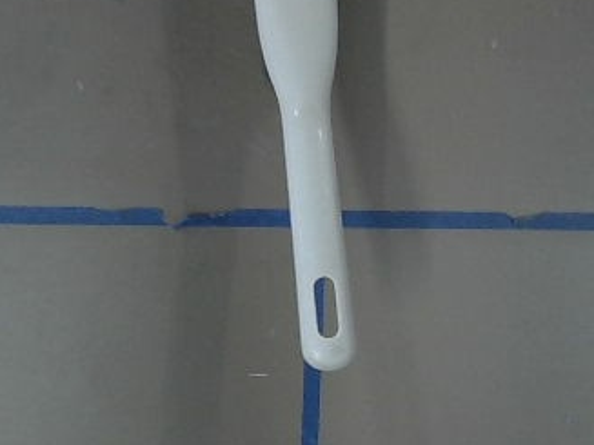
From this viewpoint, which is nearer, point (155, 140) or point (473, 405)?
point (155, 140)

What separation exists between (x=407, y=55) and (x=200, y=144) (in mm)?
122

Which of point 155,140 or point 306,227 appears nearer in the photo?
point 306,227

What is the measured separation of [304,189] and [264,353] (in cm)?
12.3

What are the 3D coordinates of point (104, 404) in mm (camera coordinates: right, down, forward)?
(-109, 103, 474)

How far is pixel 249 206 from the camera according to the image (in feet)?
1.518

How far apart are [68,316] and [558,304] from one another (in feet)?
0.917

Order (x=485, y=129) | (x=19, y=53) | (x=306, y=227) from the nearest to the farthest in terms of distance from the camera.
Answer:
(x=306, y=227) → (x=19, y=53) → (x=485, y=129)

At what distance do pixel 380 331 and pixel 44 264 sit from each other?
0.192 m

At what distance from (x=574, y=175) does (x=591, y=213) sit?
24 mm

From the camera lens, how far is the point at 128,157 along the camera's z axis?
45.1cm

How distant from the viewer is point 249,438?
486 millimetres

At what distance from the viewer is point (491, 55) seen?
0.462m

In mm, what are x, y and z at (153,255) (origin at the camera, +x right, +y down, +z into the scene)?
(-80, 18, 462)

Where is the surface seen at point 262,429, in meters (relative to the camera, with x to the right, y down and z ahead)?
(-0.020, 0.120, 0.486)

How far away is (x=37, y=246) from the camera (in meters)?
0.454

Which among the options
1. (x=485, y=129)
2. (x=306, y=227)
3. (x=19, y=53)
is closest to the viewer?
(x=306, y=227)

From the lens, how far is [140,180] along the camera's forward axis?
45.4 cm

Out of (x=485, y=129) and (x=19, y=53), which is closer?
(x=19, y=53)

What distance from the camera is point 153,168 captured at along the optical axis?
453 millimetres

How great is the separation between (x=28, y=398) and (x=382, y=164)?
23.8 centimetres

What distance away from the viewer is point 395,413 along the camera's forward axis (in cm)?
49.3

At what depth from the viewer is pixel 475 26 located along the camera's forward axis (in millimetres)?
458
